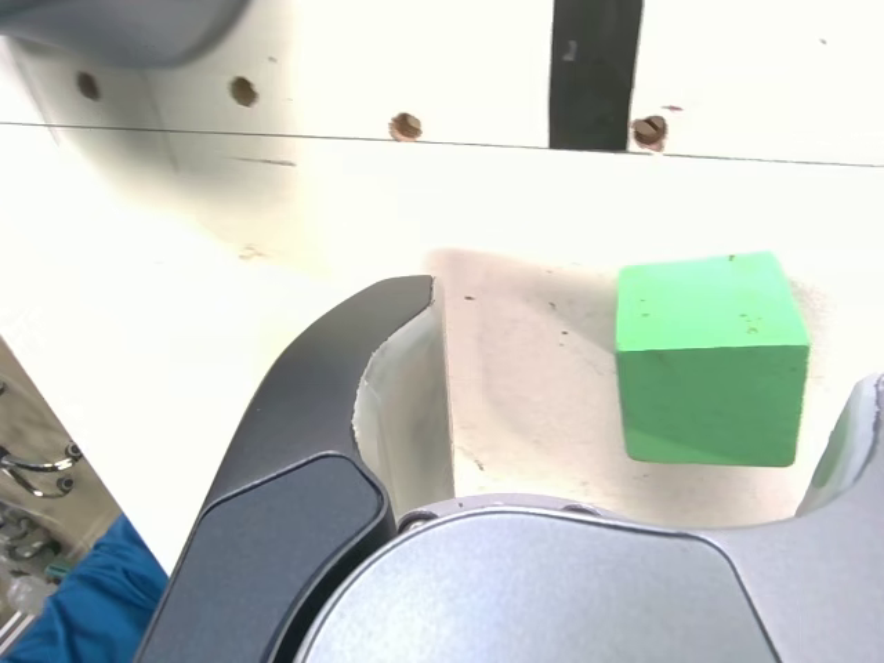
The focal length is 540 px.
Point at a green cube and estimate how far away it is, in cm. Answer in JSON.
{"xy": [712, 354], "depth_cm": 12.2}
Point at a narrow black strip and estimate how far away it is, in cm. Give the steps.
Location: (597, 71)
Endpoints: (549, 72), (633, 76)
Apparent size = √((633 − 549)² + (76 − 72)²) = 84 px
Real size ≈ 2.0 cm
Depth = focal length × real size ÷ apparent size = 540 × 2.0 ÷ 84 = 12.9 cm
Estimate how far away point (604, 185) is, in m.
0.145
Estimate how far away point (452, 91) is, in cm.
14.1
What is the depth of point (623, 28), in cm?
12.2
